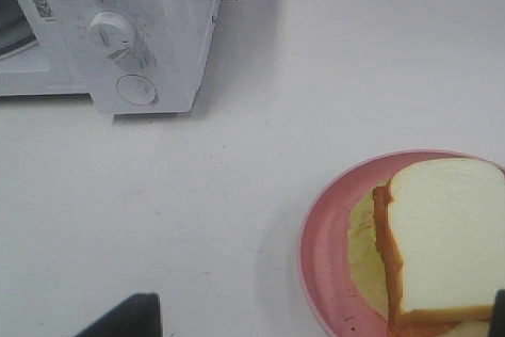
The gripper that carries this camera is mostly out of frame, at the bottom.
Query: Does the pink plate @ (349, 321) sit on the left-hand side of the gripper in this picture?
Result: no
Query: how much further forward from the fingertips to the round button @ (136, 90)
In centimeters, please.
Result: approximately 41.0 centimeters
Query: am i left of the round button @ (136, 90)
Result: no
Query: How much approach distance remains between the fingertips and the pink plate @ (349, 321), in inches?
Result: approximately 8.7 inches
